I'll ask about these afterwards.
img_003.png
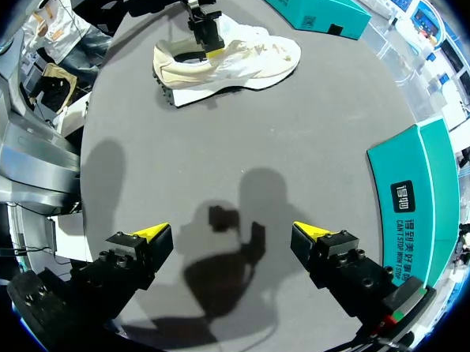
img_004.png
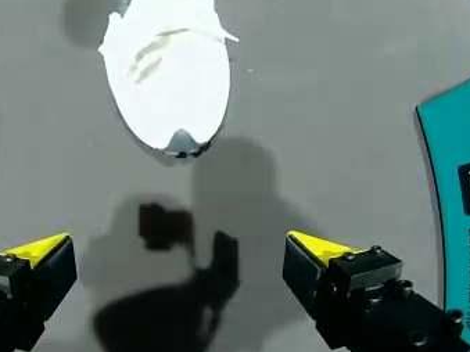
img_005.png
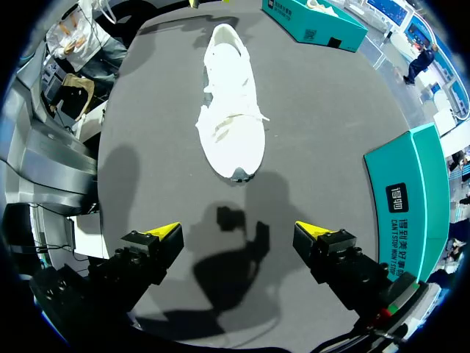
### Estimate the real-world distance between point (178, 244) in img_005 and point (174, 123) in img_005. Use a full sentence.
Taking depth into account, point (178, 244) in img_005 and point (174, 123) in img_005 are 25.2 cm apart.

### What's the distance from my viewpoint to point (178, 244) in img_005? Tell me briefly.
The scene depth at point (178, 244) in img_005 is 9.7 cm.

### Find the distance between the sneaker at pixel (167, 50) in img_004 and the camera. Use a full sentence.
Seen from the camera, the sneaker at pixel (167, 50) in img_004 lies at a depth of 21.8 cm.

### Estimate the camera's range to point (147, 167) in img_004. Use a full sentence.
The range from the camera to point (147, 167) in img_004 is 24.8 cm.

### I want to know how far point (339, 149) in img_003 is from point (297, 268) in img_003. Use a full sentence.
Between point (339, 149) in img_003 and point (297, 268) in img_003, the distance is 22.5 cm.

